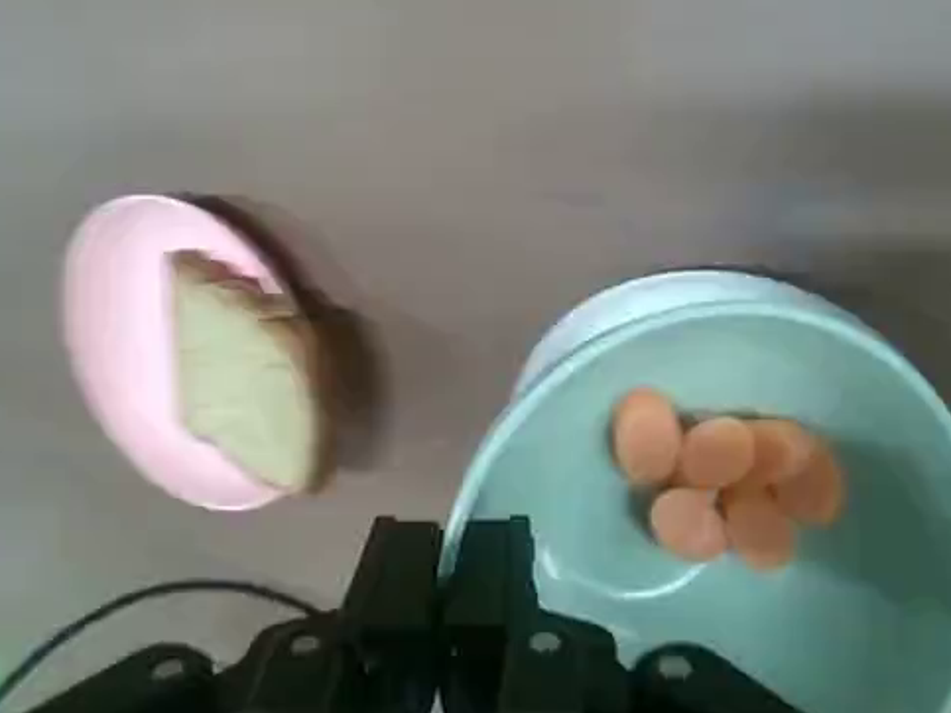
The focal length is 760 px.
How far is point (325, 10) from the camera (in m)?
0.367
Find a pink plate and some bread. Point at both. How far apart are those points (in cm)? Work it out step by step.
Pink plate: at (121, 343), depth ≈ 49.6 cm
Bread: at (247, 392), depth ≈ 40.4 cm
Difference across the image ≈ 11.6 cm
Depth difference = 49.6 - 40.4 = 9.2 cm
Straight-line distance = √(difference across the image² + depth difference²) = √(11.6² + 9.2²) = 14.8 cm
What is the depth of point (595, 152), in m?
0.328
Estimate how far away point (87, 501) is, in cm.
59.6
